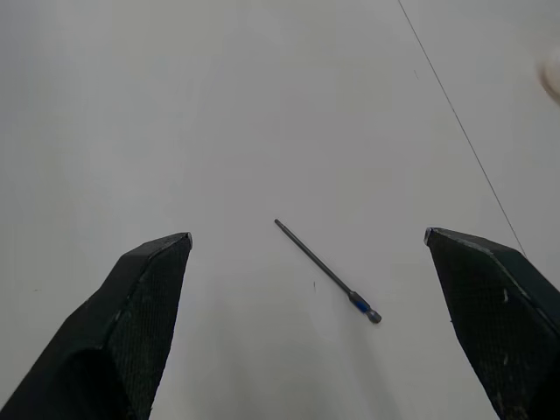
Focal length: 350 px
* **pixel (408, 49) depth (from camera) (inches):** 13.3
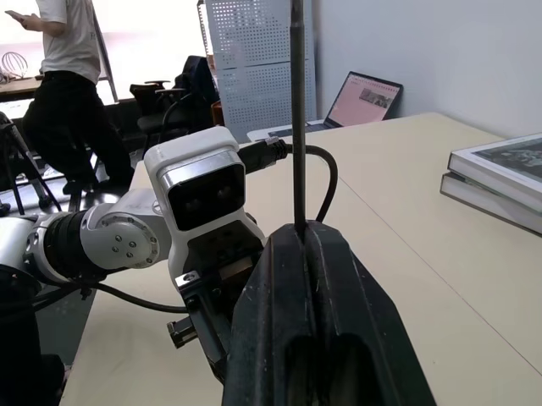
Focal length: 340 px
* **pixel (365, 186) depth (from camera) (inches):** 22.3
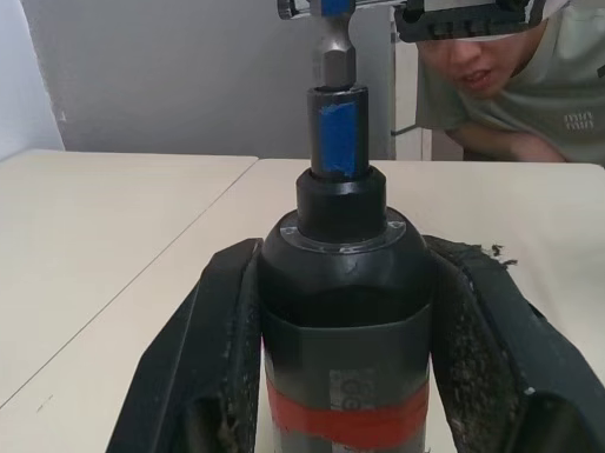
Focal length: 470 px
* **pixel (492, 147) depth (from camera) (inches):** 35.0
